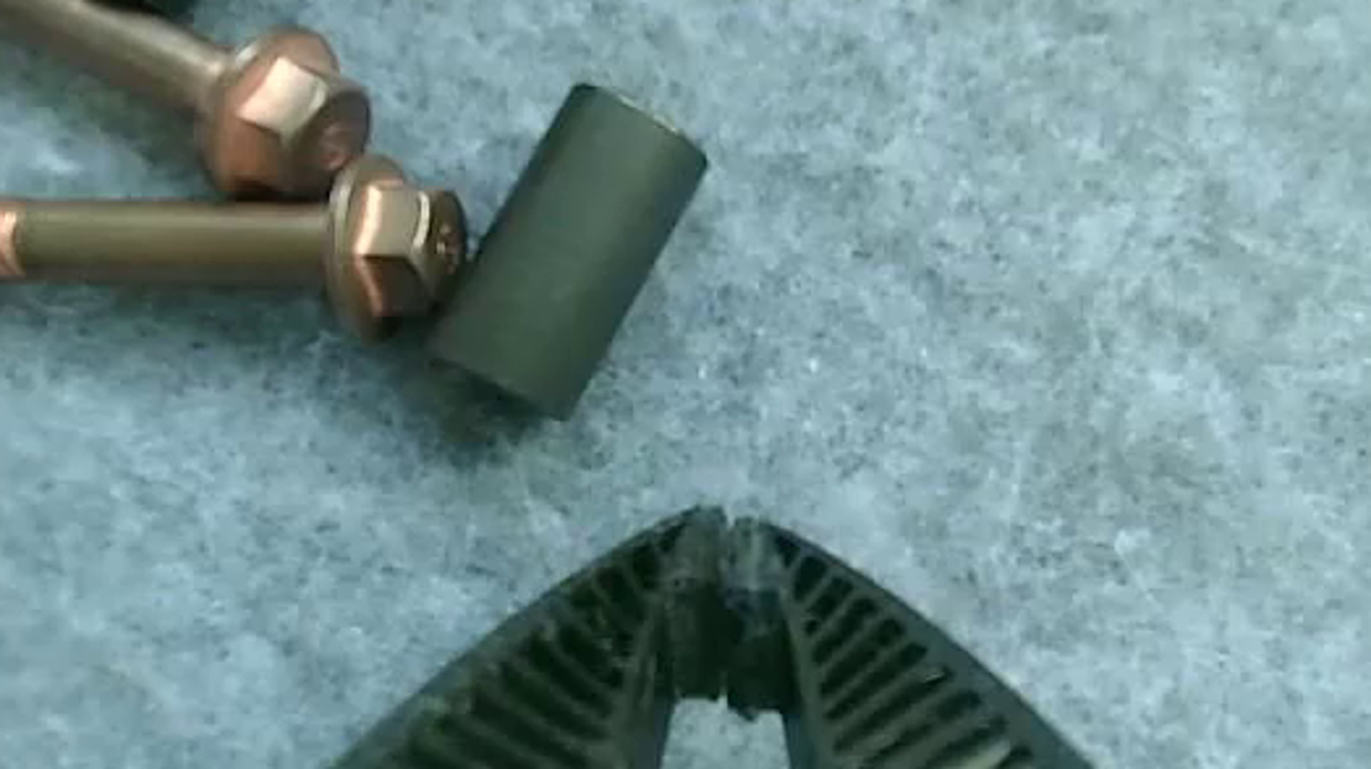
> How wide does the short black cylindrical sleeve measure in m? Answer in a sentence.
The short black cylindrical sleeve is roughly 0.017 m across.
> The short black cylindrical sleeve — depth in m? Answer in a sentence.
In camera coordinates, the short black cylindrical sleeve has a depth of 0.124 m.
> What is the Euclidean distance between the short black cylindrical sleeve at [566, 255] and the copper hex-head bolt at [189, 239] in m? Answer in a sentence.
The copper hex-head bolt lies at a distance from the short black cylindrical sleeve of about 0.041 m.
